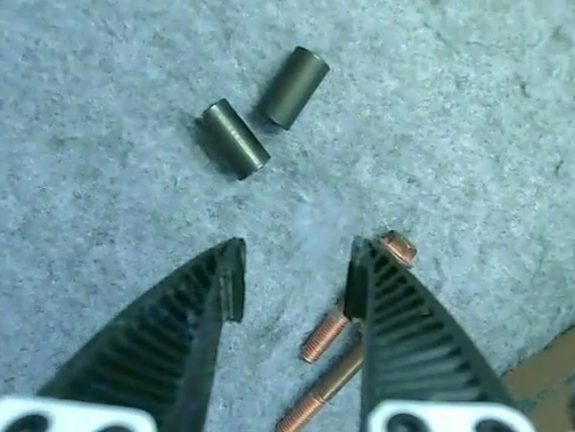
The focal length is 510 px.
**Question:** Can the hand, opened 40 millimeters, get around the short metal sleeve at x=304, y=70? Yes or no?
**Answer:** yes

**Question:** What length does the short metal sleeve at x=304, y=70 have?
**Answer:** around 34 millimeters

